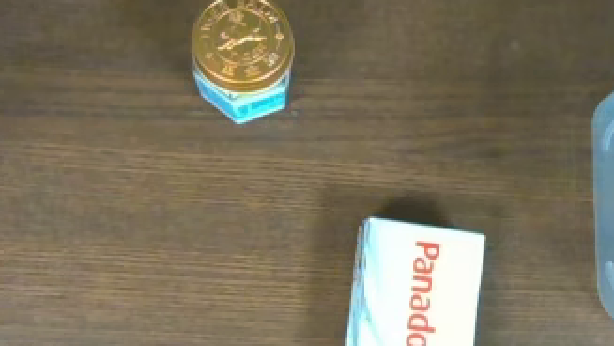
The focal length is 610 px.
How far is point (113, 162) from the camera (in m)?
0.272
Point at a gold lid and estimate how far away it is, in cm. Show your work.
Pixel: (241, 27)
Edges: (192, 43), (293, 43)
Size in the image = 293 - 192 = 101 px
True size ~ 3.9 cm
Distance = focal length * true size / size in the image = 610 * 3.9 / 101 = 23.6 cm
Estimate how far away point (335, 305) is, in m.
0.271
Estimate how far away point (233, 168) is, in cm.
27.9
